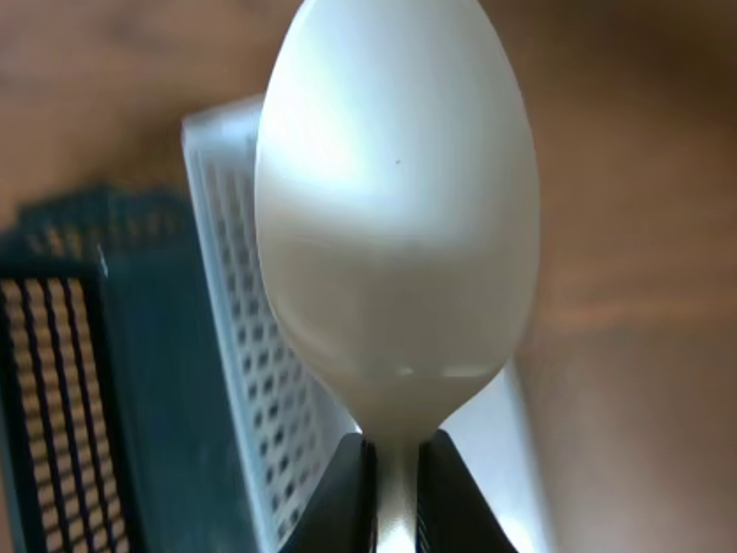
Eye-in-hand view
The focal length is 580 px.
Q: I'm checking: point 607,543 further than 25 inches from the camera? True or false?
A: False.
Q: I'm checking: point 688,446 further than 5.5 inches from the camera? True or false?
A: True.
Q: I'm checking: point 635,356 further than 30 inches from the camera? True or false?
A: False.
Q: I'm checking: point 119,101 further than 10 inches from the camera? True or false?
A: True.
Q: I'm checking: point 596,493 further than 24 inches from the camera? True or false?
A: False.
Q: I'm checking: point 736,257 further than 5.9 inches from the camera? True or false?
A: True.
